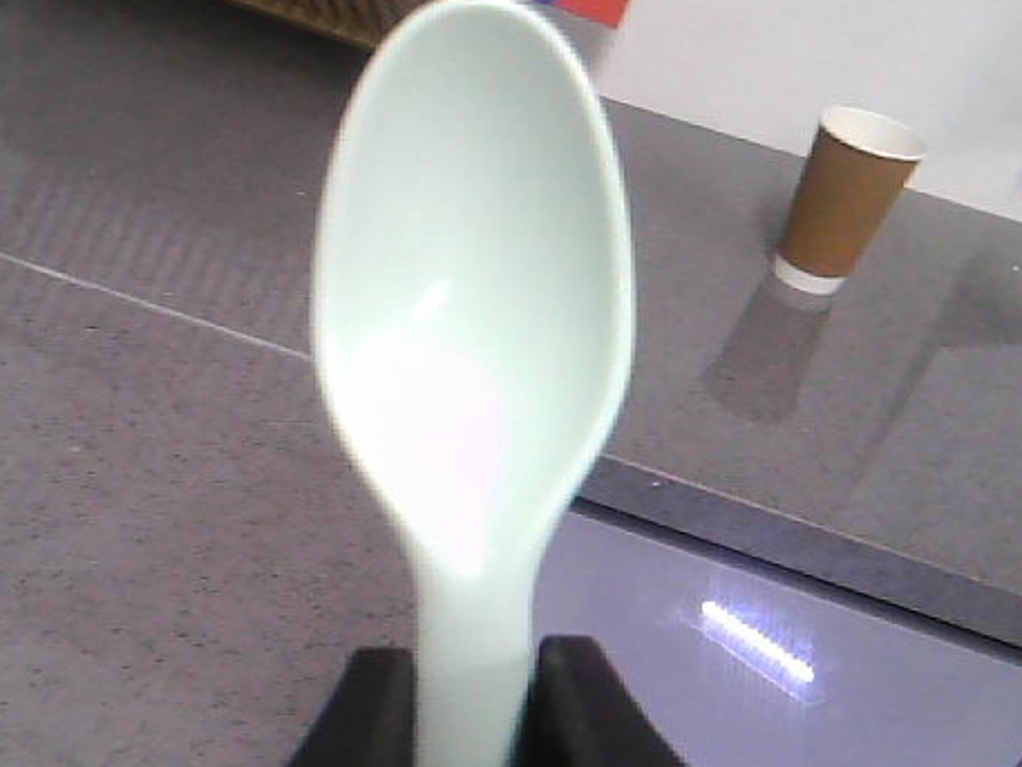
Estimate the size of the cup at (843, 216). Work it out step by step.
Actual span: about 15.2 cm
Endpoints: (816, 294), (880, 115)
Span in the image = sqrt((880 - 816)^2 + (294 - 115)^2) = 190 px
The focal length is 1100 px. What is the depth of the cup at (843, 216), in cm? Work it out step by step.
Depth = focal length * actual span / span in the image = 1100 * 15.2 / 190 = 88.0 cm
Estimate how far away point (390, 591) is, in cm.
58.2
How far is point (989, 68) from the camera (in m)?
1.07
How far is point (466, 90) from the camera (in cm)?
14.4
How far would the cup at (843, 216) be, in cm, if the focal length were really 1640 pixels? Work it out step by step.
Depth = focal length * actual span / span in the image = 1640 * 15.2 / 190 = 131.2 cm
